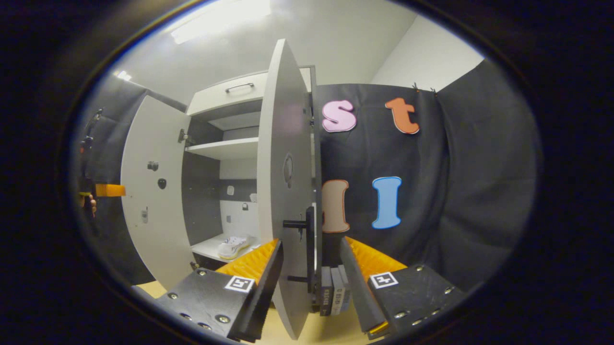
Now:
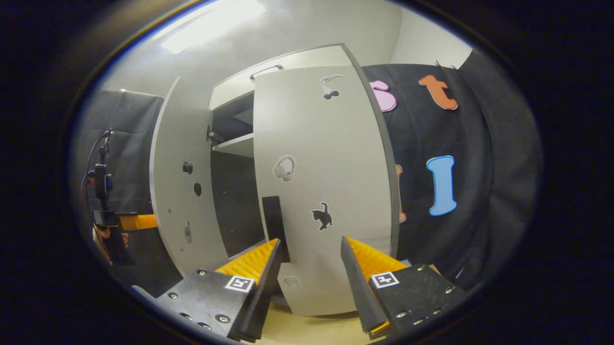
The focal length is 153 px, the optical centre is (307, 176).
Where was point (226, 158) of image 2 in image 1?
[197, 159]
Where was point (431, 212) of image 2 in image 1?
[374, 225]
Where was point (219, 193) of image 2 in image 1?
[187, 189]
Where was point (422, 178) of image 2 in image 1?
[366, 195]
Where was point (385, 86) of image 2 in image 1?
[350, 106]
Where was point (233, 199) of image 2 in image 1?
[197, 196]
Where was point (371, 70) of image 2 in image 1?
[343, 89]
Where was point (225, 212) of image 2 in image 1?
[189, 207]
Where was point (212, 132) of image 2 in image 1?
[187, 135]
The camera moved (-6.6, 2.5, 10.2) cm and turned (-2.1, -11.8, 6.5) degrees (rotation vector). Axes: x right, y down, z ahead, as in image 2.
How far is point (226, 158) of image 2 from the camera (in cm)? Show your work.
Match in image 1: (197, 159)
Lens distortion: too large to triangulate
Estimated depth ≈ 58.1 cm
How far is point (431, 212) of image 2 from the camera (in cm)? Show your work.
Match in image 1: (374, 225)
Lens distortion: too large to triangulate
Estimated depth ≈ 51.2 cm
